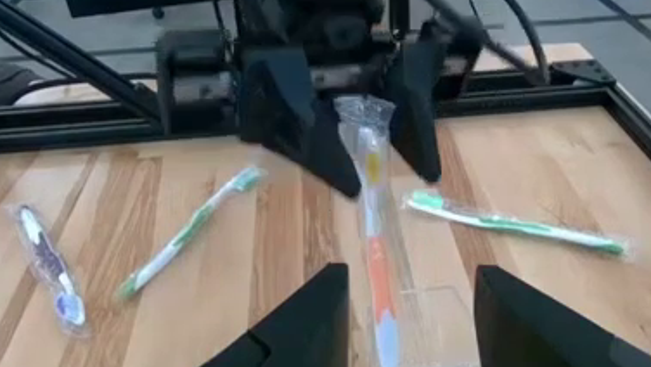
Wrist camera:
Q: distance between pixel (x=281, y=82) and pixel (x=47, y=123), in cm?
About 50.9 cm apart.
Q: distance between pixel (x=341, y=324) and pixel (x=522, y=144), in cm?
About 55.5 cm apart.
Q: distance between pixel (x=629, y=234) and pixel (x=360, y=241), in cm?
About 23.5 cm apart.
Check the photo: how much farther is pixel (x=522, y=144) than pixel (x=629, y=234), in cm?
It's 12.2 cm deeper.
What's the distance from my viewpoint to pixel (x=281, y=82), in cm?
The depth is 26.4 cm.
